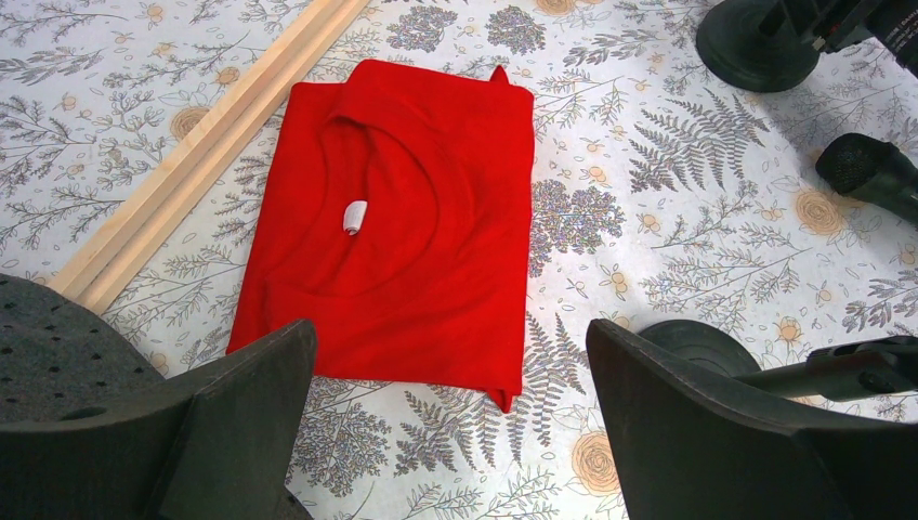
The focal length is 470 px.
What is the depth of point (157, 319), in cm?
32.5
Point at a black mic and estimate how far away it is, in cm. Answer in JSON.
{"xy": [865, 168], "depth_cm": 36.7}
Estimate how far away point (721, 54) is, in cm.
43.3
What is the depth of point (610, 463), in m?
0.311
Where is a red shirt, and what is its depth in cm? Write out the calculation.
Pixel: (406, 140)
Edges: (265, 193), (528, 244)
Apparent size = √((528 - 265)² + (244 - 193)²) = 268 px
Physical size ≈ 19.9 cm
Distance from the camera = focal length × physical size / apparent size = 470 × 19.9 / 268 = 34.9 cm
